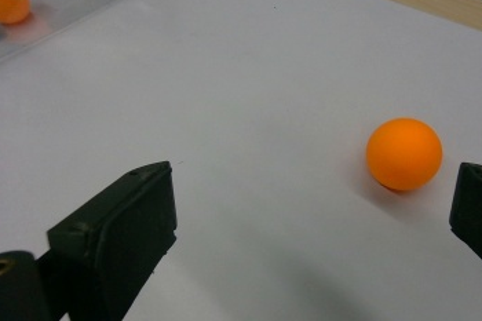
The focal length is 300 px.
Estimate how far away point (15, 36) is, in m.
0.26
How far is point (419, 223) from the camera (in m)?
0.16
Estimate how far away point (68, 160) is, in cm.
19.0
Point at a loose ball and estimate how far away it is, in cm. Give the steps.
Pixel: (405, 154)
Edge pixels: (365, 154), (442, 154)
Apparent size = 442 - 365 = 77 px
Real size ≈ 3.9 cm
Depth = focal length × real size / apparent size = 300 × 3.9 / 77 = 15.2 cm
